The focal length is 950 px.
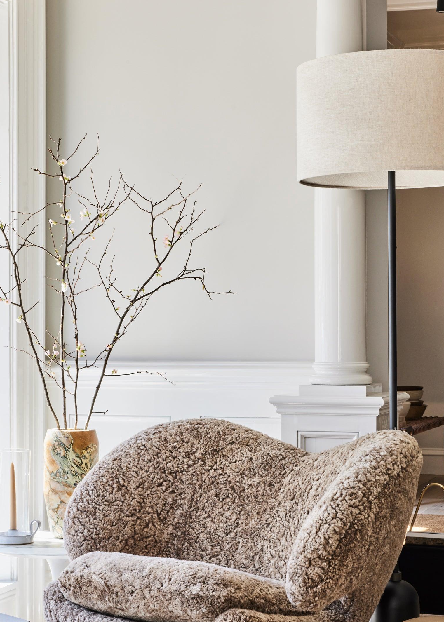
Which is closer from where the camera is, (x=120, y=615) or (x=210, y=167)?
(x=120, y=615)

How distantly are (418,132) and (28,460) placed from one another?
1631 millimetres

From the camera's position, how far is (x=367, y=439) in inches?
100

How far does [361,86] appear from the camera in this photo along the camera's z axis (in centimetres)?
253

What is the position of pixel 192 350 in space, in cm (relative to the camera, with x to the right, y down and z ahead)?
(-11, 14, 348)

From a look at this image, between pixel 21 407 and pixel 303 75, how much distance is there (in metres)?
1.64

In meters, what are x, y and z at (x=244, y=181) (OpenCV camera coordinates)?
(0.08, -0.46, 3.43)

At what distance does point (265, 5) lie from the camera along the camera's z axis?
3.43m

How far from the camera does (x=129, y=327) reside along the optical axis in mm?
3571

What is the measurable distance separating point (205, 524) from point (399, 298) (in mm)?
5031

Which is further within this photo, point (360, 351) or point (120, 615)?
point (360, 351)

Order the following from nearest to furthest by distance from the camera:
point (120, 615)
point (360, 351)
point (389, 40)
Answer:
point (120, 615), point (360, 351), point (389, 40)

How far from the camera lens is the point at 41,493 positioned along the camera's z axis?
11.9 ft

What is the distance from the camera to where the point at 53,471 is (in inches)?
118

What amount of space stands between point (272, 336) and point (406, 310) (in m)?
4.43

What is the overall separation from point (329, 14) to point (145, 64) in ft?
2.44

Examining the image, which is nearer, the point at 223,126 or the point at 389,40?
the point at 223,126

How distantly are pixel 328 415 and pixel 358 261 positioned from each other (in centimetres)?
53

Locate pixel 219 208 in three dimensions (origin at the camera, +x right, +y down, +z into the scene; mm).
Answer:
(-8, -370, 3458)

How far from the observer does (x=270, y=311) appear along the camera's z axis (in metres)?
3.39

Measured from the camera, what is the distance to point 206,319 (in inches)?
137

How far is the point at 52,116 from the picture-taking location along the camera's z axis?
372 centimetres

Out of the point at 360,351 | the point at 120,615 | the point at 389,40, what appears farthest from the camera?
the point at 389,40
